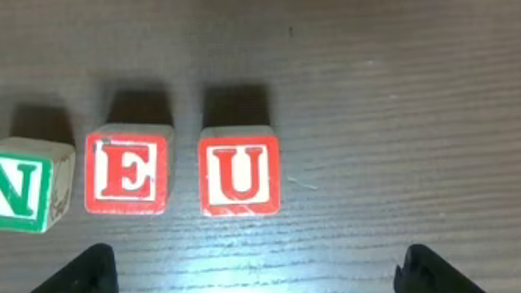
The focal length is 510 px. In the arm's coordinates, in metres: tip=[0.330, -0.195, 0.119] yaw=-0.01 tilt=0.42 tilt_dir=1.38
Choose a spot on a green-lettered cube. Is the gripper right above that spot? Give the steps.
Green-lettered cube: pixel (22, 166)
Going straight down, the gripper lands at: (231, 174)
Error right in the picture ~ -0.078 m
Error up in the picture ~ 0.002 m
Picture right, in the arm's axes = (cos(yaw), sin(yaw)) = (cos(-0.01), sin(-0.01)) = (1.000, -0.010)
Picture up, in the arm's axes = (-sin(yaw), cos(yaw)) = (0.010, 1.000)
Move = error right * picture right + error up * picture up = -0.078 * (1.000, -0.010) + 0.002 * (0.010, 1.000) = (-0.078, 0.003) m
New position = tip + move = (0.330, -0.195) + (-0.078, 0.003) = (0.252, -0.192) m
Length of the move = sqrt((-0.078)**2 + 0.003**2) = 0.078 m
Lined up (within 0.02 m)? 0.078 >= 0.02, so no
